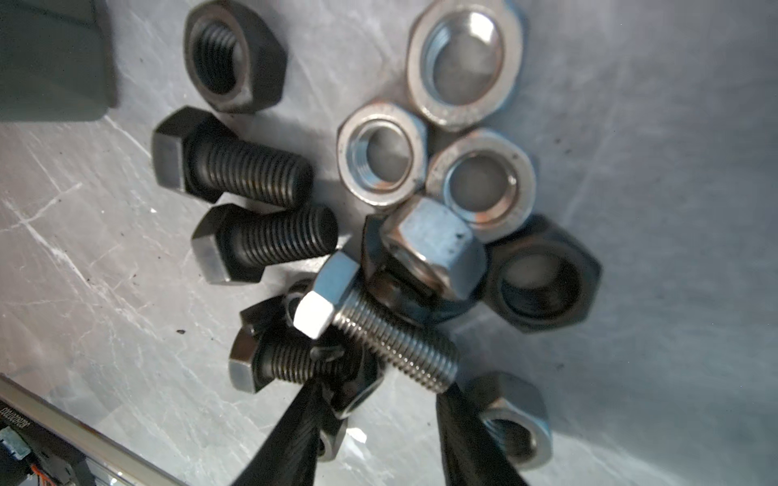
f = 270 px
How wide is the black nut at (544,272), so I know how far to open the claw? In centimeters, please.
2.6 cm
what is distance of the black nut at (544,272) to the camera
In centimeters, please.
7.4 cm
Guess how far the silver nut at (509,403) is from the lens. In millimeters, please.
81 mm
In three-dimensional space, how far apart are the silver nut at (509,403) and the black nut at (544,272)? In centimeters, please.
3.8 cm
